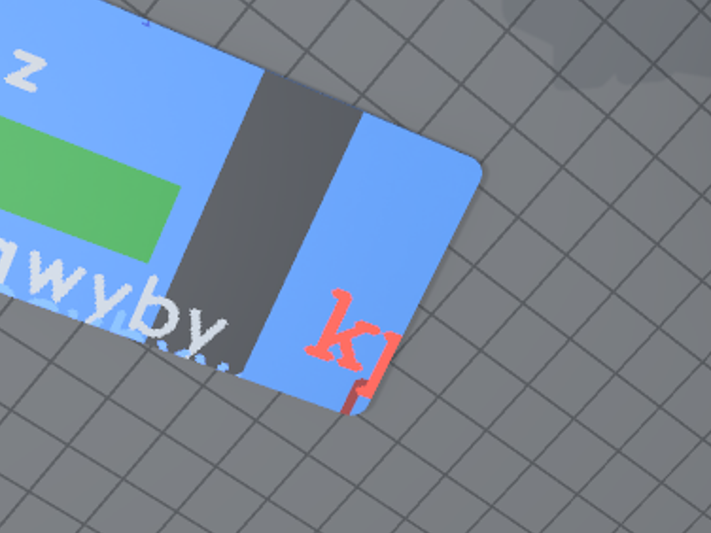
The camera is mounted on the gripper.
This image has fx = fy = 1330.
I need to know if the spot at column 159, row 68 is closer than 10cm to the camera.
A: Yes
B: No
B
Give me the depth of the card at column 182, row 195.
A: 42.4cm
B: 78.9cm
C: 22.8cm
C
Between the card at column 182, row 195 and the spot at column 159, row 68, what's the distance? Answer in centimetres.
2.2cm
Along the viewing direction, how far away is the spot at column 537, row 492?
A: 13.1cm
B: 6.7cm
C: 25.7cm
C
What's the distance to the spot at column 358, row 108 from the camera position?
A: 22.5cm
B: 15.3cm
A
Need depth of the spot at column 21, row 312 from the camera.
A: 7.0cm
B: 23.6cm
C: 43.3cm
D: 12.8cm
B
